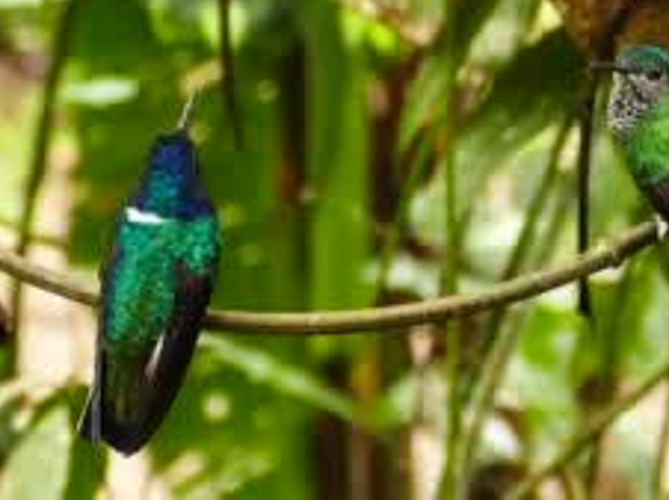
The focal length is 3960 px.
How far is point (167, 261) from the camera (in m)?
0.994
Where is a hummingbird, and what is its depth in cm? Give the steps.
Position in the image: (152, 297)
Opposite edges: (119, 451), (190, 102)
Size in pixels = sqrt((190 - 119)^2 + (451 - 102)^2) = 356 px
True size ≈ 8.9 cm
Distance from the camera = focal length * true size / size in pixels = 3960 * 8.9 / 356 = 99.0 cm
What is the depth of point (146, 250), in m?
0.993
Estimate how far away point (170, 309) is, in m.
0.987
